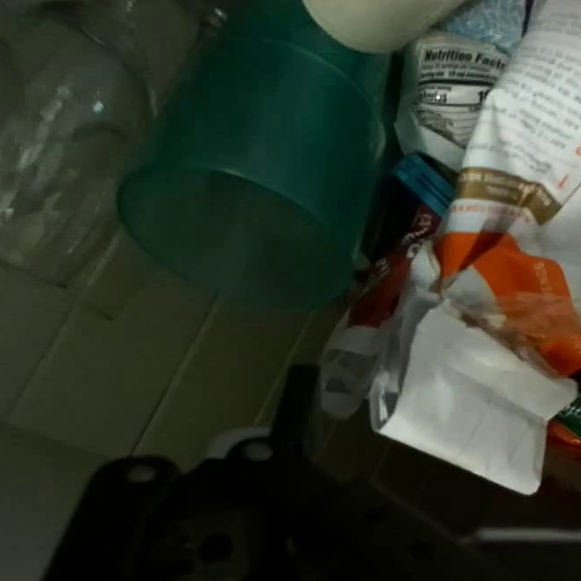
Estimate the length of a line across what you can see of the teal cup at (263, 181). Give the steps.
Real span ≈ 10.6 cm
Edges: (204, 288), (340, 45)
Apparent span = √((340 - 204)² + (288 - 45)²) = 278 px
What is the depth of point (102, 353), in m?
0.402
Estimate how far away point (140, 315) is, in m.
0.413
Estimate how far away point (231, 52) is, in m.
0.224
